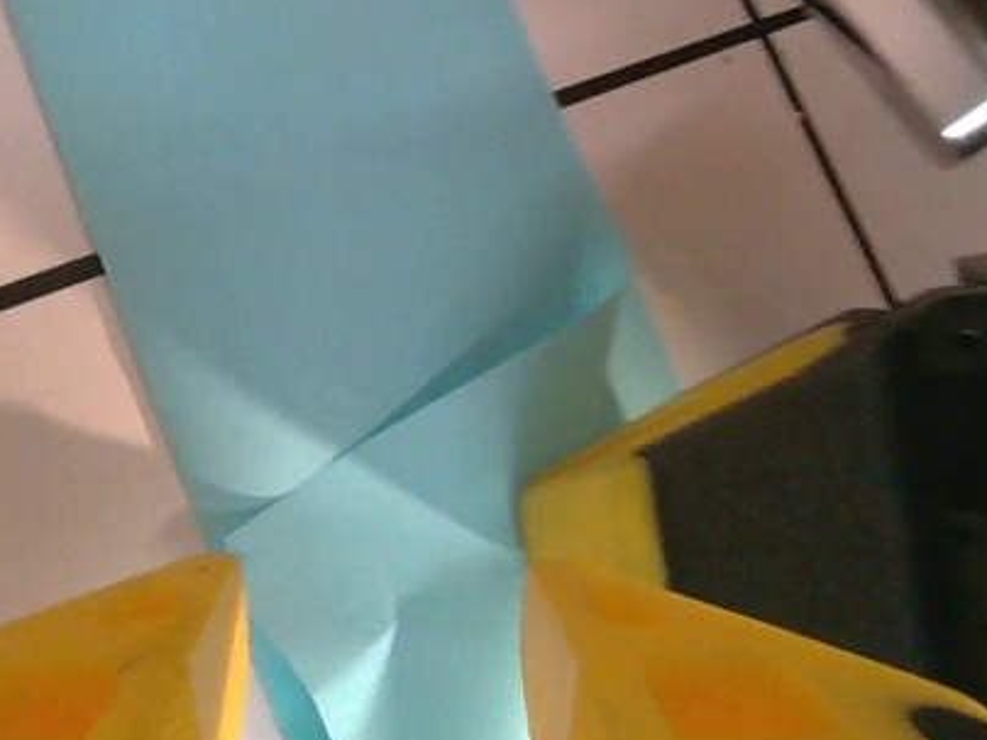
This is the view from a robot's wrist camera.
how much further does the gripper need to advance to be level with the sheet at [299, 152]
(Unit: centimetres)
roughly 9.9 centimetres
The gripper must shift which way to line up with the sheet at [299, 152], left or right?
left
